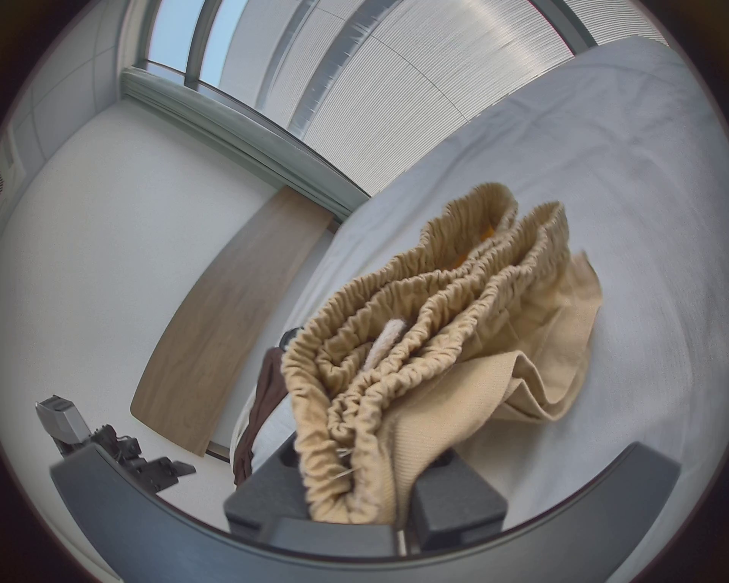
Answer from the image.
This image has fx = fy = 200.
**Which is the more distant of point (204, 418) and point (308, 180)?**
point (308, 180)

**Where along the depth axis is point (300, 195), counting from the camera?**
approx. 1.168 m

**How far from the camera would you say point (289, 303) is?**
approx. 0.969 m

**is point (501, 142) nearer to camera compared to point (385, 223)
Write 1 for yes and 0 for no.**
1

**How far into the scene is point (231, 210), counting from the camera?**
approx. 0.964 m

